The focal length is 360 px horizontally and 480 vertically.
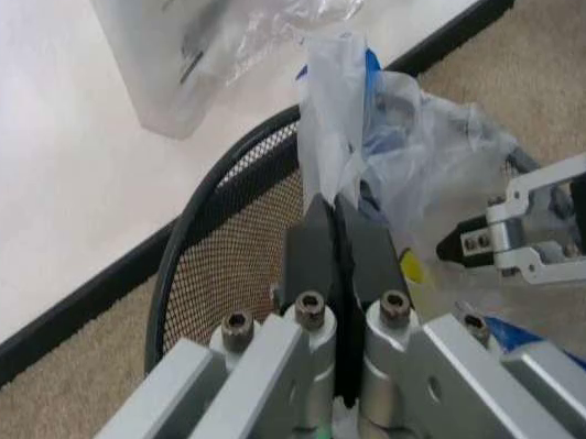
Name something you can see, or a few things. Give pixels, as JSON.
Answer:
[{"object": "clear garbage bag", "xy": [389, 135]}, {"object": "black wire-mesh trash bin", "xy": [228, 267]}]

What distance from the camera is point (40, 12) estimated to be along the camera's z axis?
299 mm

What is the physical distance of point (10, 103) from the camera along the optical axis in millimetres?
321

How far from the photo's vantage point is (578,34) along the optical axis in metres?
0.614

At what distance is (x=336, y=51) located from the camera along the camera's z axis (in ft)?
0.558

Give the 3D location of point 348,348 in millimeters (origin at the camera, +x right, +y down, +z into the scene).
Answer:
(16, 27, 100)

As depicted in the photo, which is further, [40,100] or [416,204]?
[40,100]

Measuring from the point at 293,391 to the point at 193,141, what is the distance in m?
0.400

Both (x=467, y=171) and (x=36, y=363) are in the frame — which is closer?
(x=467, y=171)

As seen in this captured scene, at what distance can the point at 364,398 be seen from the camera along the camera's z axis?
95mm

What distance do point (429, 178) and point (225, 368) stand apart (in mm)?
165

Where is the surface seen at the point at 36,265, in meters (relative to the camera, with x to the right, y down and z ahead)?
(-0.297, 0.040, 0.417)

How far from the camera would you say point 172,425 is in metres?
0.065

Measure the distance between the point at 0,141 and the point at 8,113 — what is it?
0.076 ft

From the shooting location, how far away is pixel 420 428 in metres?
0.084

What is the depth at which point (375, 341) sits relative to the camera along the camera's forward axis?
0.087 m

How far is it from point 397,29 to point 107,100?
0.409 m
